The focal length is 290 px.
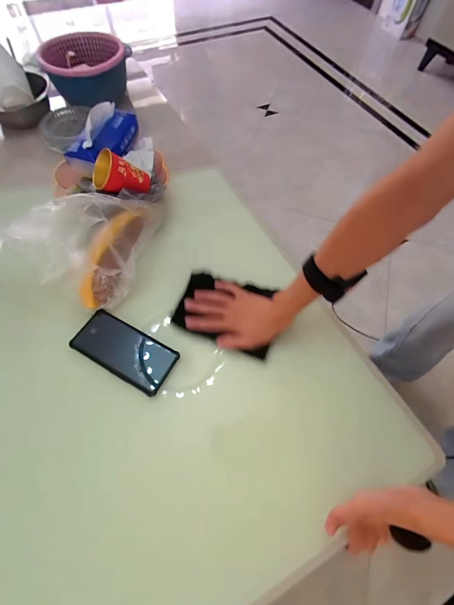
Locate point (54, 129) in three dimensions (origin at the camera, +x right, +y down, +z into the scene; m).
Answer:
(-0.442, -0.442, 0.732)

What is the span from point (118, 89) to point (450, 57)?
6.123ft

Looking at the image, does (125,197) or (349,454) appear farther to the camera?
(349,454)

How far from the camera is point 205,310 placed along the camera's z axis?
49.0 cm

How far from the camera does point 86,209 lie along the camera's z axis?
443 mm

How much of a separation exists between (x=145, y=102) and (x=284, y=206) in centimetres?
134.2

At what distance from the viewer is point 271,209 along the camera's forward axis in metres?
1.198

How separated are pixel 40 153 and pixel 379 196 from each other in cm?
92.1

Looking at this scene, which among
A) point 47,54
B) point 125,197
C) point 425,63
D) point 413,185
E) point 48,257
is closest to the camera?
point 413,185

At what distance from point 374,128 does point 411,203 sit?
62.44 inches

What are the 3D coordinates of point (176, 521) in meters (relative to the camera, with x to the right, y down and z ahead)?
(-0.087, 0.376, 0.491)

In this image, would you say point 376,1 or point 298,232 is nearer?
point 298,232

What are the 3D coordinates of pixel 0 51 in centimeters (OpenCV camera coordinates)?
(-51.9, -57.3, 65.4)

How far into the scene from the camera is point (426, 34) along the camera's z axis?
1867 mm

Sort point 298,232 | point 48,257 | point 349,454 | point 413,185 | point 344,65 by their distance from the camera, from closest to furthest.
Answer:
point 413,185 → point 48,257 → point 349,454 → point 298,232 → point 344,65

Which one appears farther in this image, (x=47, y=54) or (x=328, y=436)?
(x=47, y=54)

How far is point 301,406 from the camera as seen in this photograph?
0.627m

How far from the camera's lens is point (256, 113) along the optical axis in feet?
4.991

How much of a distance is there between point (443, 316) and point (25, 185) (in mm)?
1137

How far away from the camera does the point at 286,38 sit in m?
2.011

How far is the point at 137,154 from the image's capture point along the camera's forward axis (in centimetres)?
62.3

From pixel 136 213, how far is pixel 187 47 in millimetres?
2364

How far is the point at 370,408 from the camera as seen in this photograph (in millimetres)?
598
